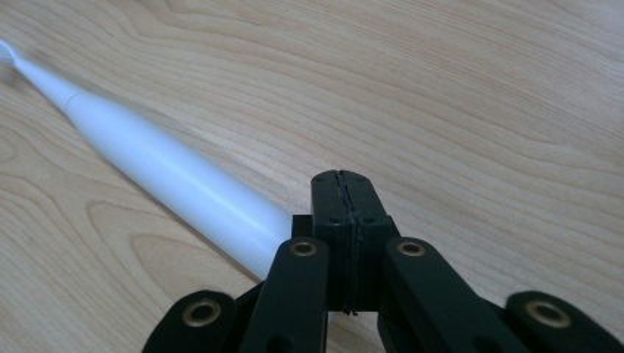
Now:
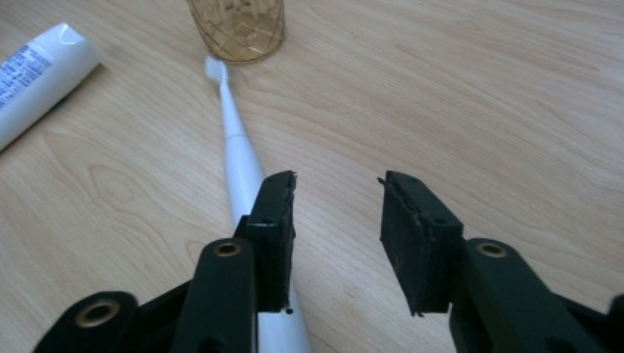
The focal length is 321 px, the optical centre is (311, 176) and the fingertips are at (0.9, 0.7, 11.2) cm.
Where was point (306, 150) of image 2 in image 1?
[245, 76]
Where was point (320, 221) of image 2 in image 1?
[264, 159]
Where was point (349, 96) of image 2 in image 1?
[299, 8]
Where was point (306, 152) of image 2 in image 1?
[246, 78]
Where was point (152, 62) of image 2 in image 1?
out of view
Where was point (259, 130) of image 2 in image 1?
[185, 58]
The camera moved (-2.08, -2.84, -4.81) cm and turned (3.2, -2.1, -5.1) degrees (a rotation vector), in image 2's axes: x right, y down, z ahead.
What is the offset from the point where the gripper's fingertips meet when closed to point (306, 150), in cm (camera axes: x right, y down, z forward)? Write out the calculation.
In image 1: (245, 76)
Lens distortion: small
Without the rotation = (245, 76) rotated by (-3.2, 2.1, 5.1) degrees = (266, 91)
Shift in y = 91 − 150 = -59 px
Pixels from centre = 91 − 176 = -85 px
Depth = (focal length × move down − pixels from centre × move ahead) / shift = (321 × (-2.84) − (-85) × (-4.81)) / (-59) = (-911.64 − 408.85) / (-59) = -1320.49 / (-59) = 22.4 cm
Right of the camera = (x − centre x) × depth / focal length = (306 − 311) × 22.4 / 321 = -0.3 cm
Down from the camera = (y − centre y) × depth / focal length = (150 − 176) × 22.4 / 321 = -1.8 cm
From the fingertips = (right, down, depth) − fingertips = (-0.3, -1.8, 22.4) − (0.9, 0.7, 11.2) = (-1.2, -2.5, 11.2) cm
Between the fingers? no
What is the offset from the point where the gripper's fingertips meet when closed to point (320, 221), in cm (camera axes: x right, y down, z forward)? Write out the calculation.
In image 1: (264, 159)
Lens distortion: small
Without the rotation = (264, 159) rotated by (-3.2, 2.1, 5.1) degrees = (277, 173)
Shift in y = 173 − 221 = -48 px
Pixels from centre = 173 − 176 = -3 px
Depth = (focal length × move down − pixels from centre × move ahead) / shift = (321 × (-2.84) − (-3) × (-4.81)) / (-48) = (-911.64 − 14.43) / (-48) = -926.07 / (-48) = 19.3 cm
Right of the camera = (x − centre x) × depth / focal length = (320 − 311) × 19.3 / 321 = 0.5 cm
Down from the camera = (y − centre y) × depth / focal length = (221 − 176) × 19.3 / 321 = 2.7 cm
From the fingertips = (right, down, depth) − fingertips = (0.5, 2.7, 19.3) − (0.9, 0.7, 11.2) = (-0.4, 2.0, 8.1) cm
Between the fingers? no
